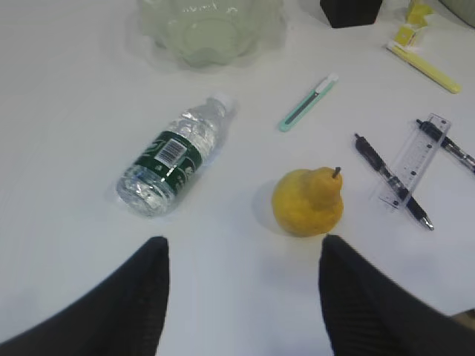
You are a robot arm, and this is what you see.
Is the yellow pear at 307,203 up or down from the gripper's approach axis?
Down.
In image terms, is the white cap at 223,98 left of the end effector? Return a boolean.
True
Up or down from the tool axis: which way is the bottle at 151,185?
Down.
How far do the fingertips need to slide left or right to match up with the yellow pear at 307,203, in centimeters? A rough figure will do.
Right 6 centimeters.
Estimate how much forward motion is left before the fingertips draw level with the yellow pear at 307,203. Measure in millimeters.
221 millimeters.
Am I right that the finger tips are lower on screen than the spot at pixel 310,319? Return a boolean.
False.
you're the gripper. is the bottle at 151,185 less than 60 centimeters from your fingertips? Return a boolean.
True
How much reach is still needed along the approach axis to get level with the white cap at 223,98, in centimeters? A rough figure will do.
36 centimeters.
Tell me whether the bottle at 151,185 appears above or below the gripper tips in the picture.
Above.
